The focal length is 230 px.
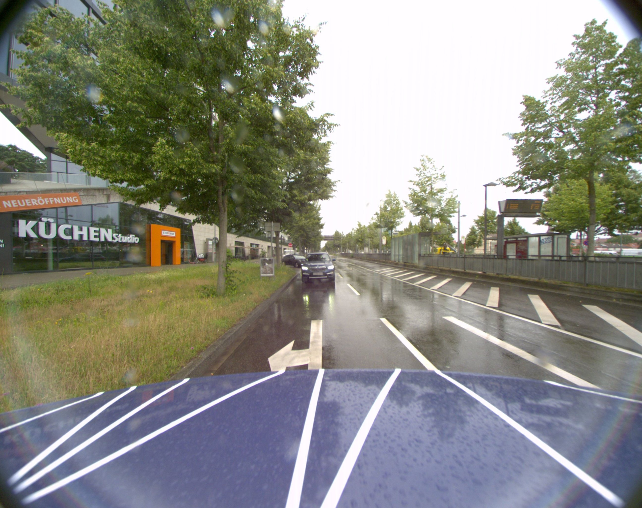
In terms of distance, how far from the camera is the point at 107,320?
4.83m

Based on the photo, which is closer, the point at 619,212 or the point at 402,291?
the point at 402,291

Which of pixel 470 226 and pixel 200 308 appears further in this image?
pixel 470 226

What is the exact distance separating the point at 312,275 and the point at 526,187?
9.68 m

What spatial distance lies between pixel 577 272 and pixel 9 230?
991 inches

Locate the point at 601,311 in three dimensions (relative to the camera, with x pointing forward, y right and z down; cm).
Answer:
(591, 733, 143)

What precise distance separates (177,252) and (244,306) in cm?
2328

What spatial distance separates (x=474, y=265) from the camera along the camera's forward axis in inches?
464

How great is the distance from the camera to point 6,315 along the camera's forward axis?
492 centimetres

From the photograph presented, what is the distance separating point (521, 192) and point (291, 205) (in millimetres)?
12863

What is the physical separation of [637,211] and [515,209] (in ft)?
87.7

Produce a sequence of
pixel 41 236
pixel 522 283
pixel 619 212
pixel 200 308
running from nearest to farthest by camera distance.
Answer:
1. pixel 200 308
2. pixel 522 283
3. pixel 41 236
4. pixel 619 212

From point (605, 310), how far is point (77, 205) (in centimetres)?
2592

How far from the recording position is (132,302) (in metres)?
6.67

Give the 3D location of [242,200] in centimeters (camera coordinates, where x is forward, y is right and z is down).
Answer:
(882, -311, -217)

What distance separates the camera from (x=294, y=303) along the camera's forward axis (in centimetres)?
762

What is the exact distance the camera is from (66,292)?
6972 millimetres

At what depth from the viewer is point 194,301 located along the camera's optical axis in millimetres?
6514

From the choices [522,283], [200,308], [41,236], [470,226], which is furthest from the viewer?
[470,226]

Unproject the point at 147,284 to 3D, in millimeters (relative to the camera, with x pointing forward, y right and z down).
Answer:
(9526, -7375, 1187)

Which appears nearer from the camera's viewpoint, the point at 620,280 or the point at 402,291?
the point at 620,280

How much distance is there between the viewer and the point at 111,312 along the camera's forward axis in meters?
5.49

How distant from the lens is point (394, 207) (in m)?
26.3
